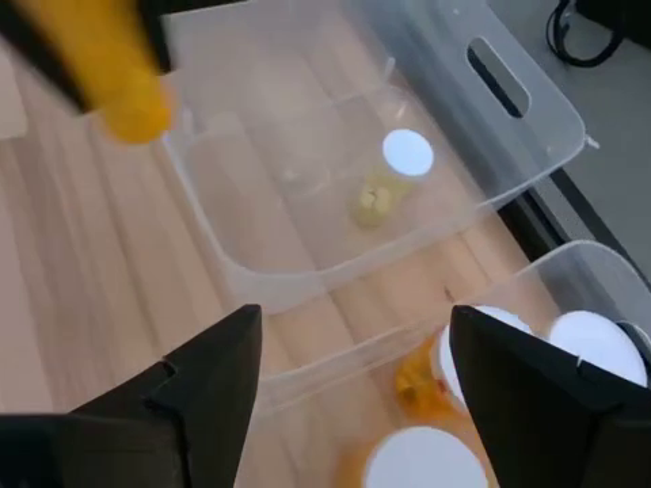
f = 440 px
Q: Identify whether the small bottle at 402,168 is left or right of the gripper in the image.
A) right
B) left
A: A) right
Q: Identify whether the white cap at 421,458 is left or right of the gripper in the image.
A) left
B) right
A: B) right
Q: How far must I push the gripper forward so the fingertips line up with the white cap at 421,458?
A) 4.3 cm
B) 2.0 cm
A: B) 2.0 cm
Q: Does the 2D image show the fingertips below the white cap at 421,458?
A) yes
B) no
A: B) no
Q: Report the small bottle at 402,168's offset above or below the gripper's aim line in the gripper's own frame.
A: 1.6 cm up
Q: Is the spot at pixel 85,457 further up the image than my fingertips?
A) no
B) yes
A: A) no
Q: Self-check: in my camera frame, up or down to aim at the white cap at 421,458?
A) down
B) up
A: A) down
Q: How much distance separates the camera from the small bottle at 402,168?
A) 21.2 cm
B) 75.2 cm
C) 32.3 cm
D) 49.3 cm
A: A) 21.2 cm
